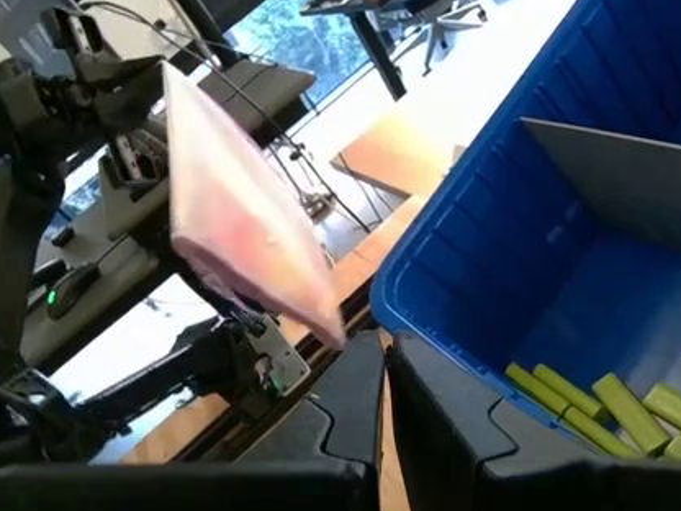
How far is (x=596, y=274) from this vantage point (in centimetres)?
55.0

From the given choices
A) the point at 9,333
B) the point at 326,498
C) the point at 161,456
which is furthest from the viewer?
the point at 161,456

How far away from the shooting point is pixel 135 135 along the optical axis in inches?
21.36

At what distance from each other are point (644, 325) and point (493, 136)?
0.229 m

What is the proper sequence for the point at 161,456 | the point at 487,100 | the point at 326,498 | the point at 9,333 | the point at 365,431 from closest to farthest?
1. the point at 326,498
2. the point at 365,431
3. the point at 9,333
4. the point at 161,456
5. the point at 487,100

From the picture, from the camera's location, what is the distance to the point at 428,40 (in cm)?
310.4

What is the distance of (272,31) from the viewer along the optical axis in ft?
9.968

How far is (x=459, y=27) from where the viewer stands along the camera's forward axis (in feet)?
9.819

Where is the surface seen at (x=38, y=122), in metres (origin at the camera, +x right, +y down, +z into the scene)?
(-0.274, -0.121, 0.479)

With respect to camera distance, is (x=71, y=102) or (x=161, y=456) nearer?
(x=71, y=102)

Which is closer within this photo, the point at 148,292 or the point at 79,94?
the point at 79,94

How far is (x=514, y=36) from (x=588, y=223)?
742 millimetres

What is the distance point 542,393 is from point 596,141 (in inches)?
9.45

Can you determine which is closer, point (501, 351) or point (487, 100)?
point (501, 351)

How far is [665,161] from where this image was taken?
14.66 inches

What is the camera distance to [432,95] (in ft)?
3.866

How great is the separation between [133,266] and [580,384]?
2.495ft

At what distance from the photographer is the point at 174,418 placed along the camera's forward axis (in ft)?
2.718

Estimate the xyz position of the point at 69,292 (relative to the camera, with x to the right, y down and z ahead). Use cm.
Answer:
(-49.6, 6.8, 96.3)

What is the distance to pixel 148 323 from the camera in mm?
2699

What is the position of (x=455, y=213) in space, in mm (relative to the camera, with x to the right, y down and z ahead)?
(104, -37, 481)

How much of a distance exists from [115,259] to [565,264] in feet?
2.645

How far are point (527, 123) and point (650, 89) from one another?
0.163 m
